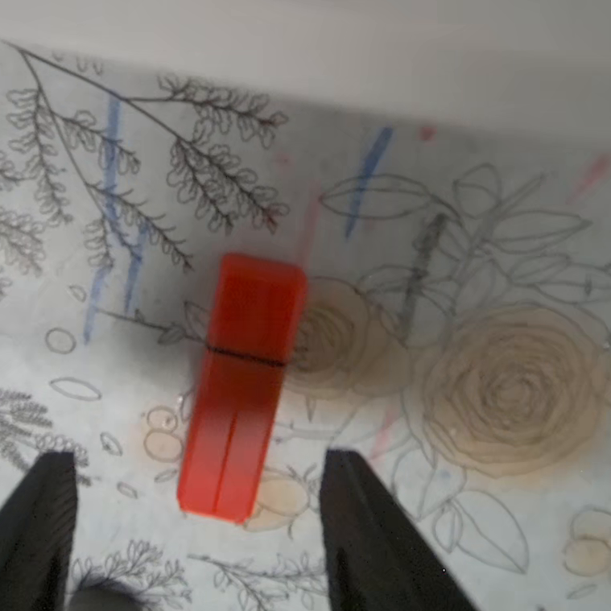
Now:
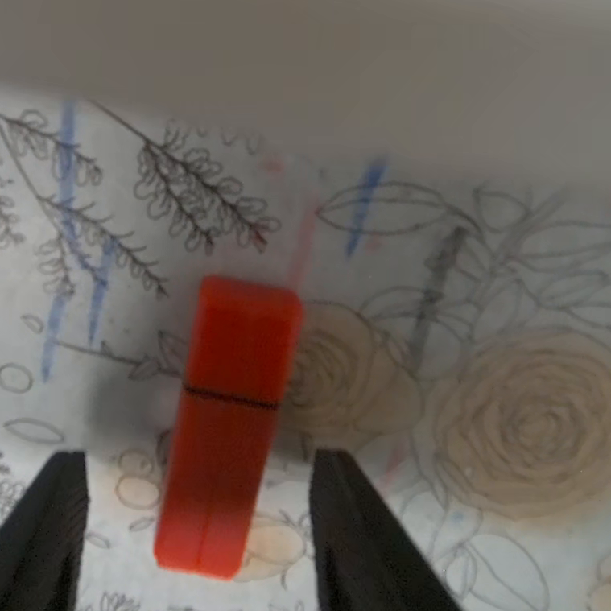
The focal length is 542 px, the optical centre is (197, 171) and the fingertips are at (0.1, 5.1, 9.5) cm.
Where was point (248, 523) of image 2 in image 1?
[259, 475]
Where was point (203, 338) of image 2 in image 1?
[222, 307]
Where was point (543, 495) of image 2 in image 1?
[521, 455]
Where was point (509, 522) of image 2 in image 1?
[490, 480]
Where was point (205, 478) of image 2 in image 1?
[222, 433]
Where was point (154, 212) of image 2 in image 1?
[182, 197]
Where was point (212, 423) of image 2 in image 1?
[228, 383]
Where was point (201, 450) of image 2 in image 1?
[219, 407]
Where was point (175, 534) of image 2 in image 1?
[195, 484]
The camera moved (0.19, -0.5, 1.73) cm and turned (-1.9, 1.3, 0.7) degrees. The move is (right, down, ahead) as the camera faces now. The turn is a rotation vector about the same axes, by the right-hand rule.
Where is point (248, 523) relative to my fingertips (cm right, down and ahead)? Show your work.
Match in image 1: (259, 475)
Lens distortion: small
With the camera's turn undone = (259, 475) rotated by (1.9, -1.3, -0.7) degrees = (249, 450)
Shift in y = 450 - 523 = -73 px
Pixels from centre = 450 - 171 = 279 px
Depth = (focal length * move down - pixels from centre * move ahead) / shift = (542 * (-0.5) - 279 * 1.73) / (-73) = (-271 - 482.67) / (-73) = -753.67 / (-73) = 10.3 cm
Right of the camera ≈ 1.0 cm
Down from the camera ≈ 6.2 cm
Offset = (right, down, depth) - fingertips = (1.0, 6.2, 10.3) - (0.1, 5.1, 9.5) = (0.9, 1.1, 0.8) cm
Between the fingers? maybe
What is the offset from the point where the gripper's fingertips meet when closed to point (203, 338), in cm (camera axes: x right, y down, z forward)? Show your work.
Match in image 1: (222, 307)
Lens distortion: small
With the camera's turn undone = (222, 307) rotated by (1.9, -1.3, -0.7) degrees = (211, 288)
Shift in y = 288 - 338 = -50 px
Pixels from centre = 288 - 171 = 117 px
Depth = (focal length * move down - pixels from centre * move ahead) / shift = (542 * (-0.5) - 117 * 1.73) / (-50) = (-271 - 202.41) / (-50) = -473.41 / (-50) = 9.5 cm
Right of the camera ≈ 0.1 cm
Down from the camera ≈ 2.7 cm
Offset = (right, down, depth) - fingertips = (0.1, 2.7, 9.5) - (0.1, 5.1, 9.5) = (0.0, -2.4, 0.0) cm
Between the fingers? no
